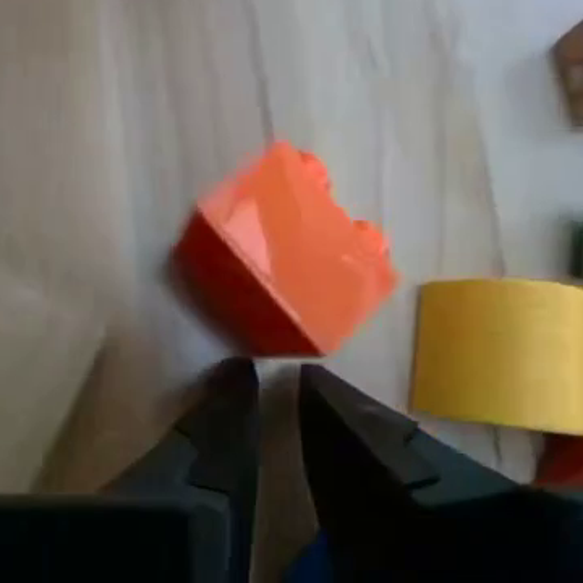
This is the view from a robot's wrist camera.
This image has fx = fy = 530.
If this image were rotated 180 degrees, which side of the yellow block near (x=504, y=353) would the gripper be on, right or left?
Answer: right
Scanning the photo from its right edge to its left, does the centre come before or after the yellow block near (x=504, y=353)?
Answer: after
